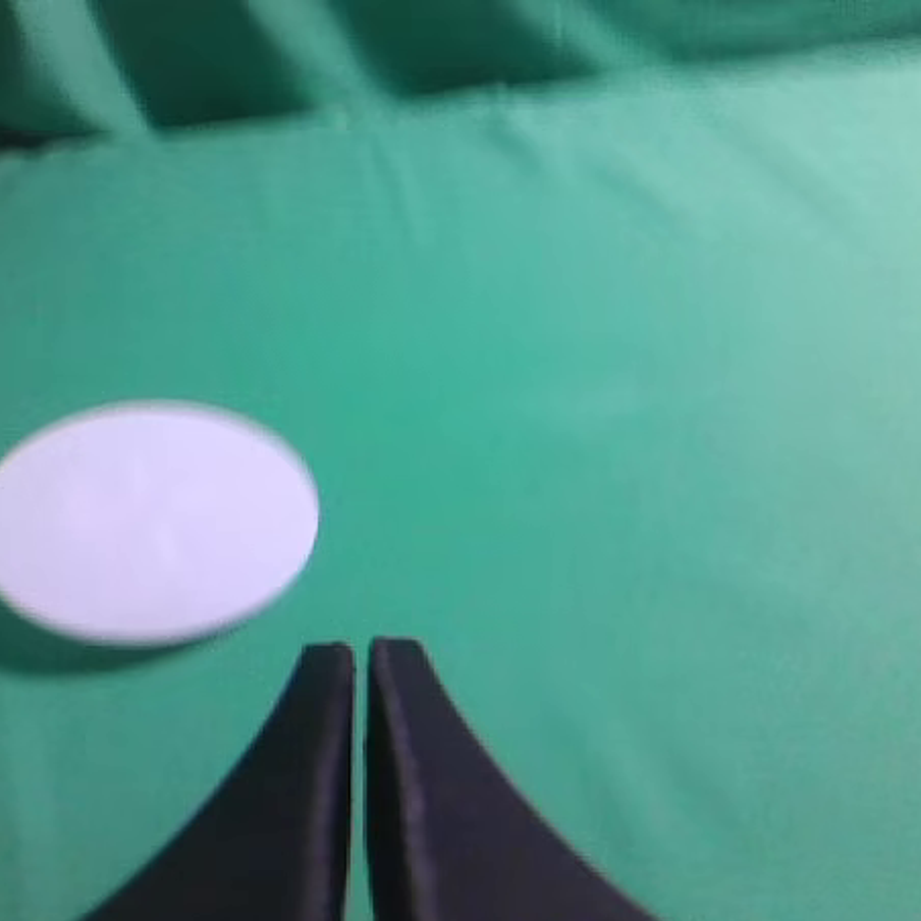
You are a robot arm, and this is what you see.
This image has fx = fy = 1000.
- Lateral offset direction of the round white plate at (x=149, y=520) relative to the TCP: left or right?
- Left.
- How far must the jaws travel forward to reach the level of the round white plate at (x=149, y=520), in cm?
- 21.1 centimeters.
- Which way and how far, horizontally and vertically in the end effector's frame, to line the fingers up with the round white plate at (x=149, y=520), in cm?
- 7.1 centimeters to the left, 7.2 centimeters down.
